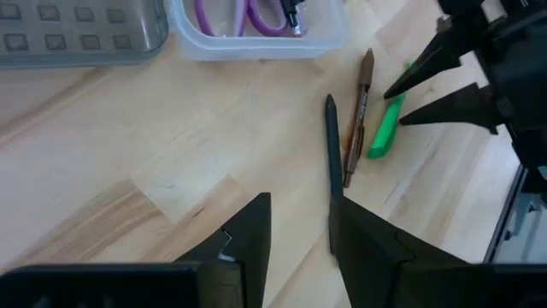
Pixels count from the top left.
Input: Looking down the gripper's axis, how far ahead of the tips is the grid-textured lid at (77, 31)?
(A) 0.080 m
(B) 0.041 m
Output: A
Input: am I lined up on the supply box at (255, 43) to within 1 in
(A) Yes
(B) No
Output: B
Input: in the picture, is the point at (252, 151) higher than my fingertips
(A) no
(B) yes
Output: B
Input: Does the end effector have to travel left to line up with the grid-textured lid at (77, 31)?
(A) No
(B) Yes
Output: B
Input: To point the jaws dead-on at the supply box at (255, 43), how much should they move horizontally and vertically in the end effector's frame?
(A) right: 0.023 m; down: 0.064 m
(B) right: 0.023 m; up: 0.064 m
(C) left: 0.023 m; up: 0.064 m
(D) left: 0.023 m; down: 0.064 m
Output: C
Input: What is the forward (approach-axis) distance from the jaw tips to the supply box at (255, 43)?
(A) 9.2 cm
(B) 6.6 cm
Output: A
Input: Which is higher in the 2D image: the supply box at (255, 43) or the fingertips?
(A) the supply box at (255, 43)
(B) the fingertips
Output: A
